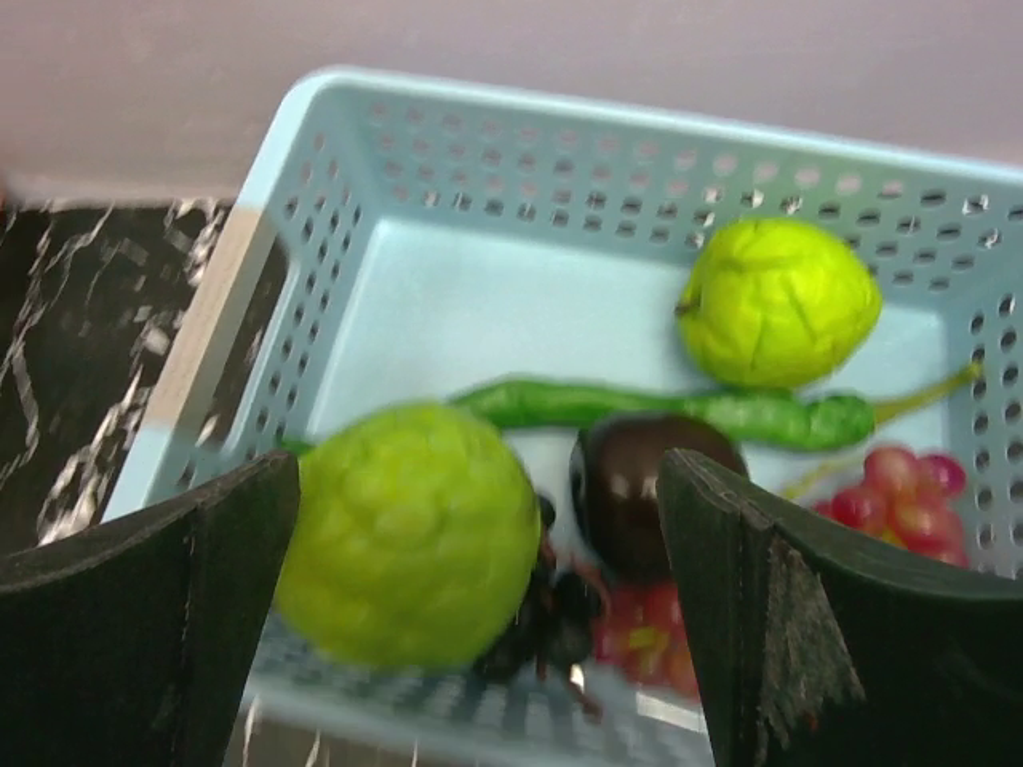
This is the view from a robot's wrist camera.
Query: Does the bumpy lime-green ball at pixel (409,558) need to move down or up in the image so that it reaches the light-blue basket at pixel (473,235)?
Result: up
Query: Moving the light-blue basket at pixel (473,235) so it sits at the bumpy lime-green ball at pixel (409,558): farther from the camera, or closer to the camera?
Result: closer
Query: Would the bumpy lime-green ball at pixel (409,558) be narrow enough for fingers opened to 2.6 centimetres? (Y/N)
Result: N
